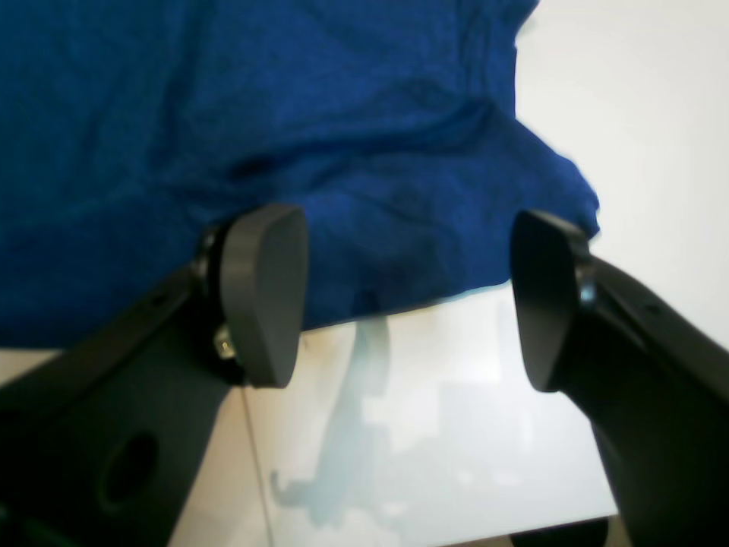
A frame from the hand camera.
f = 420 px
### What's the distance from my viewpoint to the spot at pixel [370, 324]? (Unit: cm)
about 21.0 centimetres

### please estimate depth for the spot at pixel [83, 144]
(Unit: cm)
about 22.7 centimetres

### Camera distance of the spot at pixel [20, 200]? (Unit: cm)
about 23.0 centimetres

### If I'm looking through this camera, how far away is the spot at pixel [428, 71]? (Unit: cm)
about 20.5 centimetres

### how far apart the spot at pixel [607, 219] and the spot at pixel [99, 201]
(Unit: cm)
about 25.6 centimetres

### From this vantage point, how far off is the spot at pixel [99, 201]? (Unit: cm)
about 22.2 centimetres

